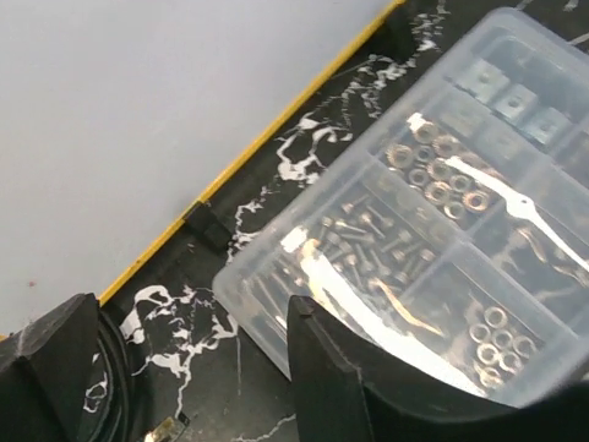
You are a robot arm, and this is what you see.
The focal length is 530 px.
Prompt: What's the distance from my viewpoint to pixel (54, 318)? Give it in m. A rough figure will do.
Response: Approximately 0.11 meters.

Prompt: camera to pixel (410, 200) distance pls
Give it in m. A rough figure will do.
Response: 0.26 meters or so.

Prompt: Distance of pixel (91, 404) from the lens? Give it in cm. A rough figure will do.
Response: 28 centimeters from the camera.

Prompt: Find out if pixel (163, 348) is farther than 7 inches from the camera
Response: yes

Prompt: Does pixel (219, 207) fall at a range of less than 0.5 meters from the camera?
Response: yes

